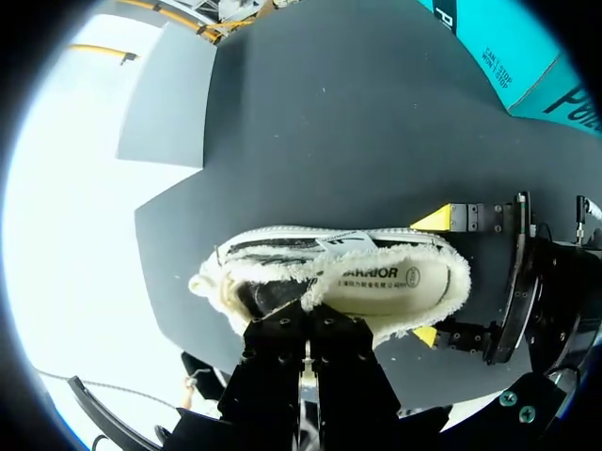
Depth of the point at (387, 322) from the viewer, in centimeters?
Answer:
12.6 centimeters.
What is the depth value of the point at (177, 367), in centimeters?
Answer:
94.1 centimeters.
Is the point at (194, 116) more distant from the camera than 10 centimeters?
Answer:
Yes.
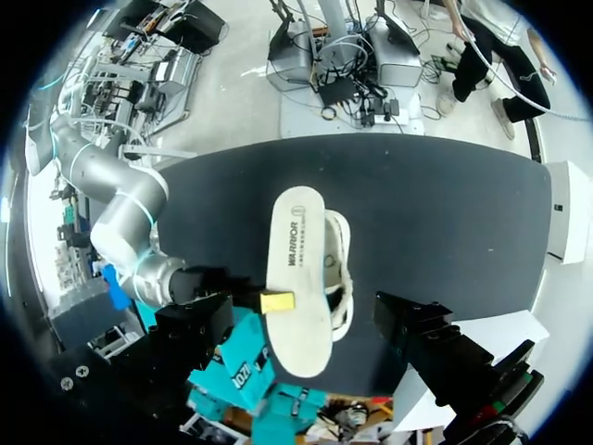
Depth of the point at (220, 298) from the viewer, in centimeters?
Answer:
9.1 centimeters.
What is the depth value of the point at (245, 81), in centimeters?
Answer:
111.5 centimeters.
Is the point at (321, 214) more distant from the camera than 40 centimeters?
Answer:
No.
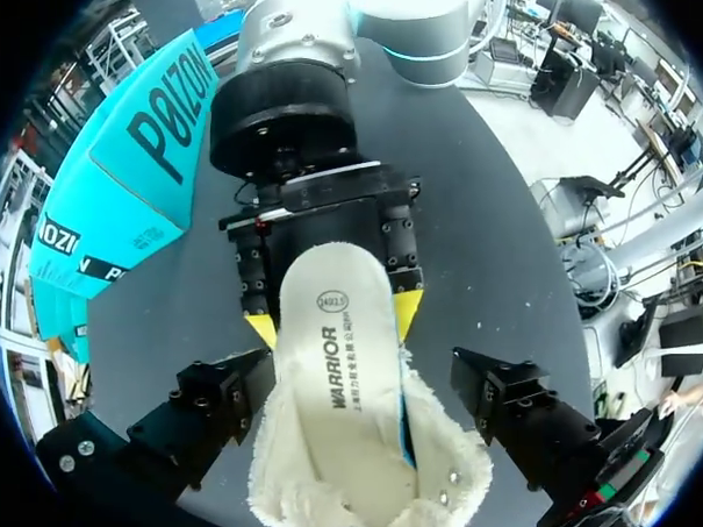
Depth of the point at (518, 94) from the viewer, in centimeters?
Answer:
123.3 centimeters.
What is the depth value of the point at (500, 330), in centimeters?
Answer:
16.7 centimeters.
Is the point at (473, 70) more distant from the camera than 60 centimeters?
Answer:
Yes.
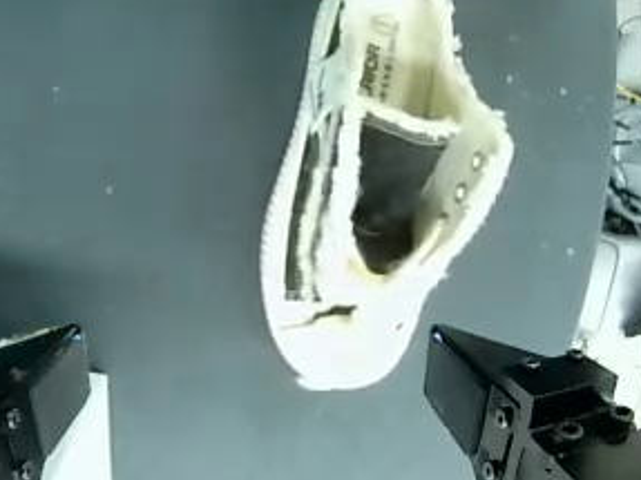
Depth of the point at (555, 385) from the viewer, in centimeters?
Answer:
7.1 centimeters.
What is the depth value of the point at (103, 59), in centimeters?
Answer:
25.7 centimeters.
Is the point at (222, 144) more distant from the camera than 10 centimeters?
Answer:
Yes.
